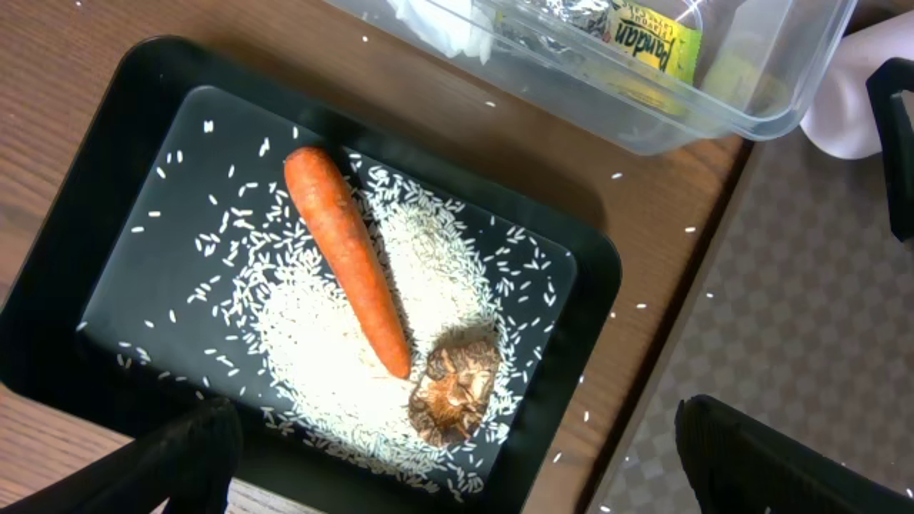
i need the depth for the carrot near (316, 183)
Use a full sentence.
Answer: The depth at the carrot near (316, 183) is 23.8 cm.
What's the distance from my viewpoint to the black tray near (59, 369)? Use a full sentence.
Answer: The distance from the camera to the black tray near (59, 369) comes out to 24.2 cm.
Could you tell me how far to the left or right the black tray near (59, 369) is from the fingers? Use a full sentence.
Answer: The sideways correction needed to align the end effector with the black tray near (59, 369) is 21.1 cm left.
If I want the fingers aimed exactly at the carrot near (316, 183), how do I shift them without going forward? Use a full sentence.
Answer: Relative to where the gripper currently aims, the carrot near (316, 183) lies 7.3 cm left and 0.2 cm up.
